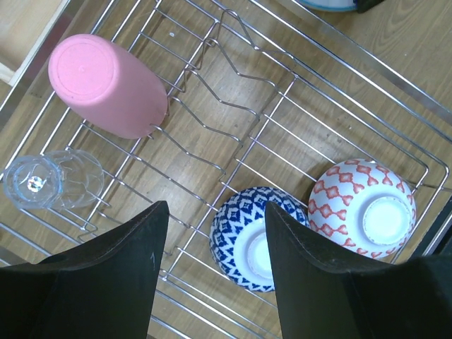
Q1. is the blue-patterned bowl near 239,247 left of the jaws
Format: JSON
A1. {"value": false}

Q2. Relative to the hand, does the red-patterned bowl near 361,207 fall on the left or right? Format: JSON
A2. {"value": "right"}

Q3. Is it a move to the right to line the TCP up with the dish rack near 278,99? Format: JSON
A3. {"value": true}

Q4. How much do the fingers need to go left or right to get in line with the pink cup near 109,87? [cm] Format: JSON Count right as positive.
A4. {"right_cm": -8.0}

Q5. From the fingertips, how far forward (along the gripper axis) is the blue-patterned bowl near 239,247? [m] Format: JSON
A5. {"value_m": 0.036}

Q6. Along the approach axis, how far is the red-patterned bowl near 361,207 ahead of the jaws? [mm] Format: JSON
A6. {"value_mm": 65}

